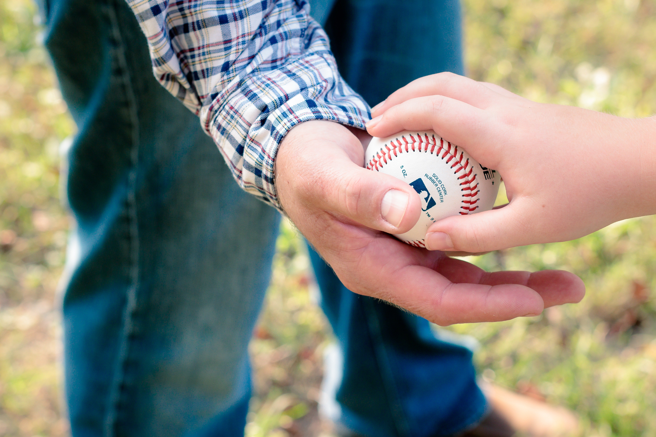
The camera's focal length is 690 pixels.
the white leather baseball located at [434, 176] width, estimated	7.3 centimeters
